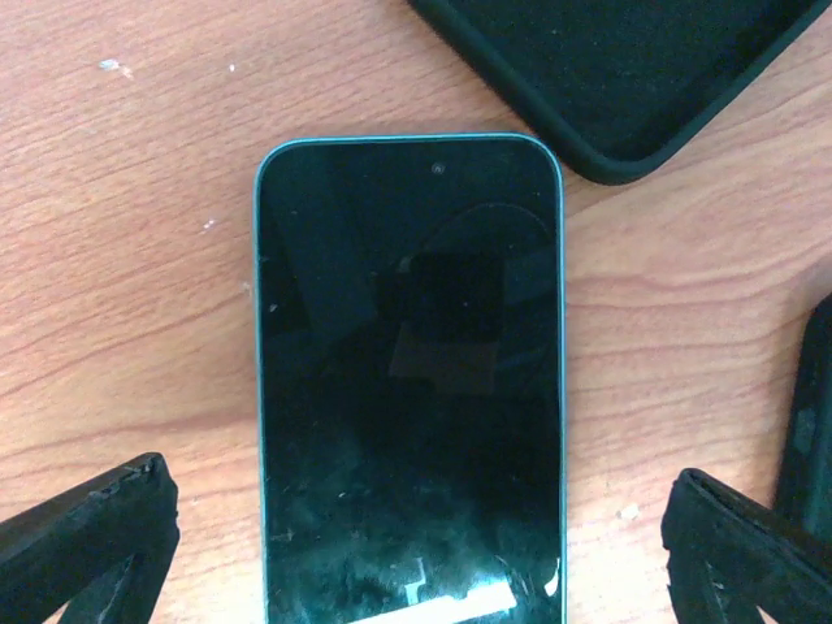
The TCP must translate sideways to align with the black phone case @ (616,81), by 4.5 centimeters right.
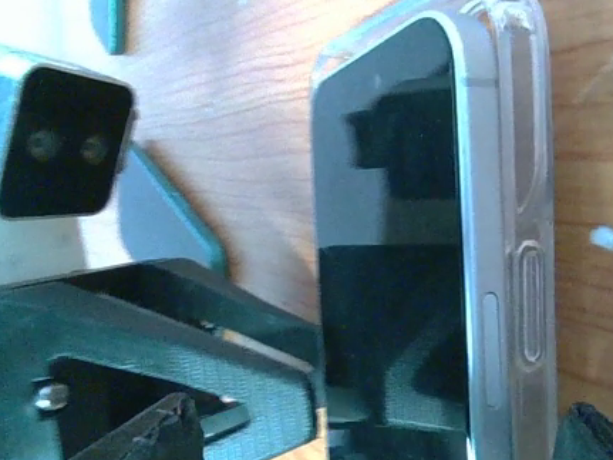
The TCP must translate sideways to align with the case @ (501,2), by 1.9 centimeters right.
